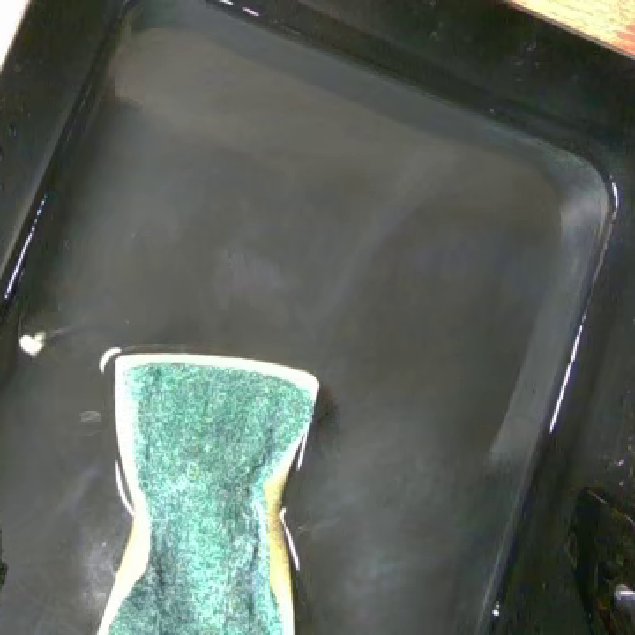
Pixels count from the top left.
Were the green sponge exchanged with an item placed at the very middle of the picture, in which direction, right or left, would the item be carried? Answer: left
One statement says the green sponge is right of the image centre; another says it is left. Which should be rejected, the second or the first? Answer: the first
